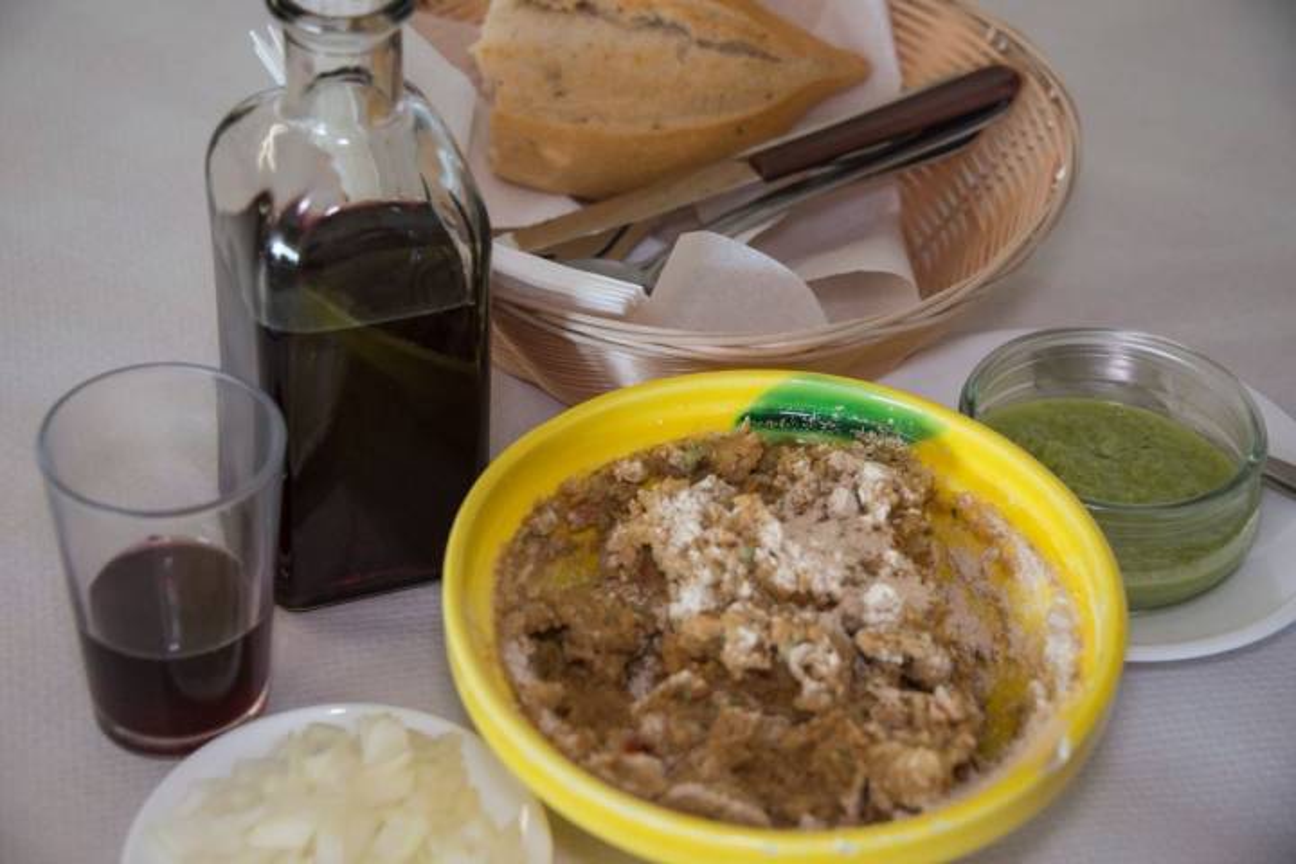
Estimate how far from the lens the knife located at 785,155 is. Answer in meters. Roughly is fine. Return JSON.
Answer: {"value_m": 0.75}
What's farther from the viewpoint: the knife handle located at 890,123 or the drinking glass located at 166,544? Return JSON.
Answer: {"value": "knife handle"}
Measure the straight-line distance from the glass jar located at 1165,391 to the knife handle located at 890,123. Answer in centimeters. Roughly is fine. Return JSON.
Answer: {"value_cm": 12}
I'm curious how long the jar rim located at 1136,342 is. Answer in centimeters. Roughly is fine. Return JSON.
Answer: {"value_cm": 8}
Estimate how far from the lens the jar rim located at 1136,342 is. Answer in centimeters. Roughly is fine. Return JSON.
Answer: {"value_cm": 70}
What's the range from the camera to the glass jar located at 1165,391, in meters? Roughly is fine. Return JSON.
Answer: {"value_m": 0.70}
